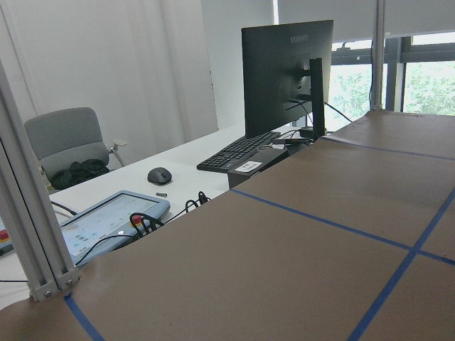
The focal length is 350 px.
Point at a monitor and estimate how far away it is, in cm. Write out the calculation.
Pixel: (264, 91)
Edge pixels: (287, 24), (290, 121)
Span in the image = √((290 - 287)² + (121 - 24)²) = 97 px
Actual span ≈ 31.7 cm
Distance from the camera = focal length · actual span / span in the image = 350 · 31.7 / 97 = 114.4 cm
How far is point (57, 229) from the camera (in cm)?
51.3
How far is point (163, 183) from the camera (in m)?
1.123
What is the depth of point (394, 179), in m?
0.763
